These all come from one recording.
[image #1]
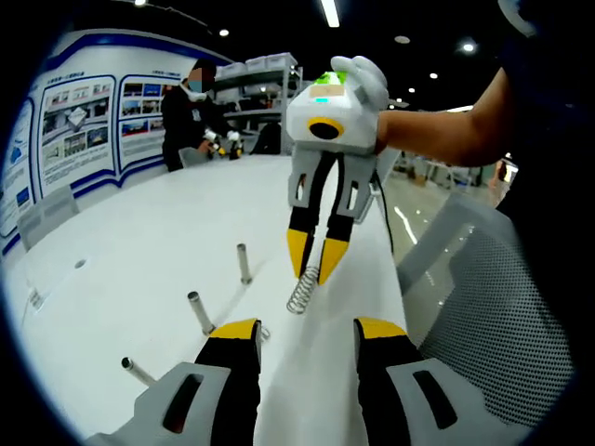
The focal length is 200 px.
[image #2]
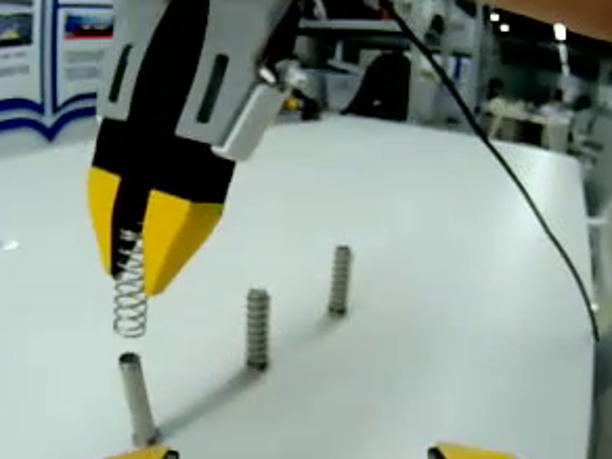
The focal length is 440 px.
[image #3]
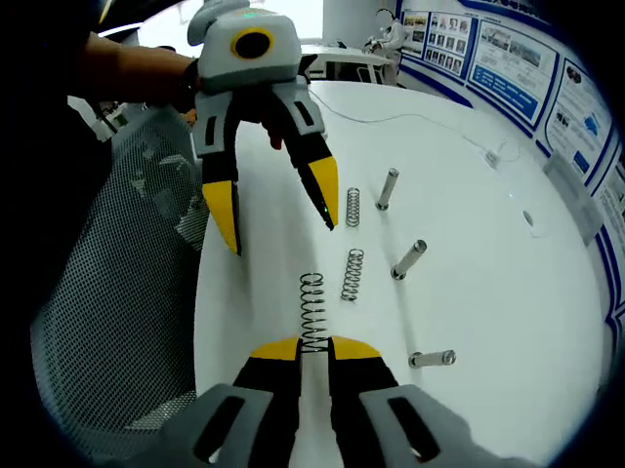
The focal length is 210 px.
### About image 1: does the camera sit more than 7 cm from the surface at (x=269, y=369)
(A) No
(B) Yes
(B) Yes

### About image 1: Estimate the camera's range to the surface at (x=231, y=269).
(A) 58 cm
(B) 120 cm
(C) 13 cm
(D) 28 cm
(D) 28 cm

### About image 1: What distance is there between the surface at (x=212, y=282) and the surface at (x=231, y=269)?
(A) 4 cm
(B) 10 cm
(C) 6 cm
(A) 4 cm

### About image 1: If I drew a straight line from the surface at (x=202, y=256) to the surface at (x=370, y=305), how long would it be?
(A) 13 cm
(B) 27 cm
(B) 27 cm

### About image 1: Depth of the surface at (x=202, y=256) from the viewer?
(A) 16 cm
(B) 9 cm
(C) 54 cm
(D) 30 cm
(D) 30 cm

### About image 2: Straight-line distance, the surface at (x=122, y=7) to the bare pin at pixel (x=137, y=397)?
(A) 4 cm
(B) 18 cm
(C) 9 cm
(B) 18 cm

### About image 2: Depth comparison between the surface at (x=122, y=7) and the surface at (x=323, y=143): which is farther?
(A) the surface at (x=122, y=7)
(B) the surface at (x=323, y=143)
(B) the surface at (x=323, y=143)

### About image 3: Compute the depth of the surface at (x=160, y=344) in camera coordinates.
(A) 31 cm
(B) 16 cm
(B) 16 cm

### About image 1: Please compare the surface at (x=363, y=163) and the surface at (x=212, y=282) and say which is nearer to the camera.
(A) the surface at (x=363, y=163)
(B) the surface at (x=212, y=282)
(A) the surface at (x=363, y=163)

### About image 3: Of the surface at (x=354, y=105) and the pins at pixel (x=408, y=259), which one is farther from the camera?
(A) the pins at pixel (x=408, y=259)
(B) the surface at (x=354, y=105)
(B) the surface at (x=354, y=105)

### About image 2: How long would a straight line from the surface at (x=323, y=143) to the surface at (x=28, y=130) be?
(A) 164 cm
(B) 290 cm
(A) 164 cm

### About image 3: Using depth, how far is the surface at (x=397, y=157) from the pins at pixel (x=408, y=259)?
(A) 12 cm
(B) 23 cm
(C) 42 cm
(B) 23 cm

